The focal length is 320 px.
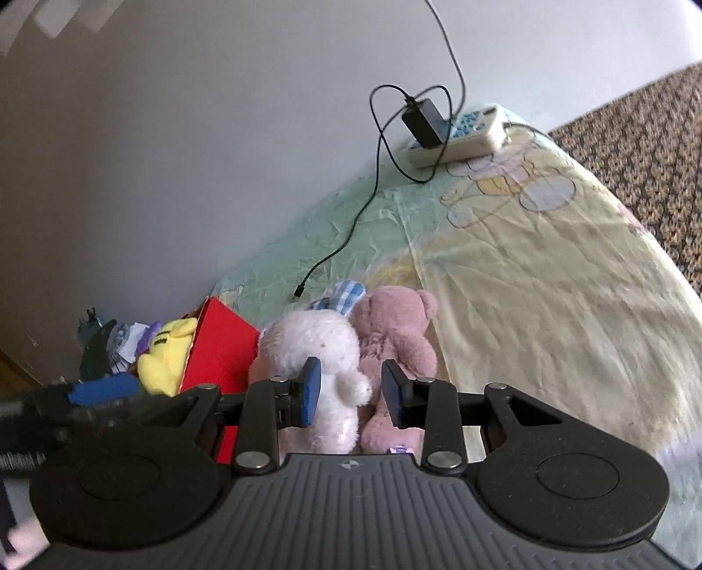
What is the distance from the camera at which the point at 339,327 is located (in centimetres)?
22.9

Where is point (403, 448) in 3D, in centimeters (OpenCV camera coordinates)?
(3.8, 10.0, 19.4)

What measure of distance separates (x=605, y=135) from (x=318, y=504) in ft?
2.086

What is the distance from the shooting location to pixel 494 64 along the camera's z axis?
1.573ft

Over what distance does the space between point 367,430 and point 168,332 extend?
0.210 metres

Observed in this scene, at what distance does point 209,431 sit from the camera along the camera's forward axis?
72mm

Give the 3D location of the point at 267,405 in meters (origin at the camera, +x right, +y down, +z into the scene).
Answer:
(-0.020, 0.029, 0.080)

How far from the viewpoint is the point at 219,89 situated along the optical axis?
1.620 ft

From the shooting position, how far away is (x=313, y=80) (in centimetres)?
50.5

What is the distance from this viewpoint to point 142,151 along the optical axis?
0.553 m

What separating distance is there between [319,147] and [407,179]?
0.204 m

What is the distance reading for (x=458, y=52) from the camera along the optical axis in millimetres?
470

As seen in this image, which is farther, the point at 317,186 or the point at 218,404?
the point at 317,186

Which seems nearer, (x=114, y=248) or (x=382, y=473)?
(x=382, y=473)

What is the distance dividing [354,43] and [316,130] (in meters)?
0.186

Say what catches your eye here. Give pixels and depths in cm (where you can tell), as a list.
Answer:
- loose black cable [299, 290]
- white power strip [461, 136]: 39.5 cm
- white-pink bunny plush [316, 351]
- dusty-pink bear plush [395, 329]: 25.4 cm

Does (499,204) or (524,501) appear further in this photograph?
(499,204)

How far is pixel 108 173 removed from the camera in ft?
1.890
